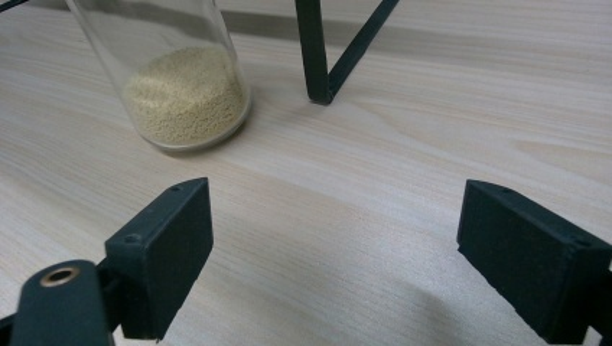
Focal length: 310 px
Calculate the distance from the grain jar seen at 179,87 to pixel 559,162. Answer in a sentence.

I get 13.3 cm.

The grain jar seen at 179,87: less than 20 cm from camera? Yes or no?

Yes.

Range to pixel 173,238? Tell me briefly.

Roughly 4.9 cm from the viewpoint.

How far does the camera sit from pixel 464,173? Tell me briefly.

About 10.8 cm.

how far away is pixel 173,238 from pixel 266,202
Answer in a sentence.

I get 6.1 cm.

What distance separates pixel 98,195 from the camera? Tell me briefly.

Estimated at 12.1 cm.

